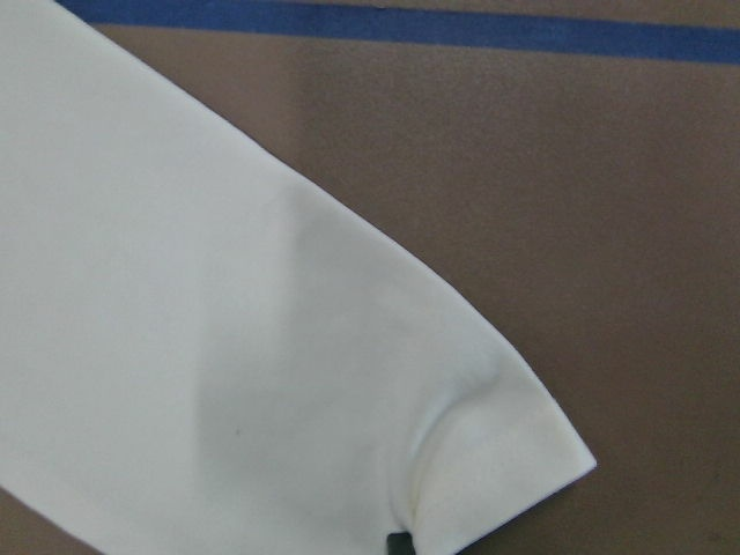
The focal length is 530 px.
depth of pixel (30, 384)
=> ~16.4 cm.
Say the depth of pixel (141, 193).
=> ~16.3 cm.
Work out how far pixel (305, 219) is from pixel (141, 193).
=> ~5.1 cm.
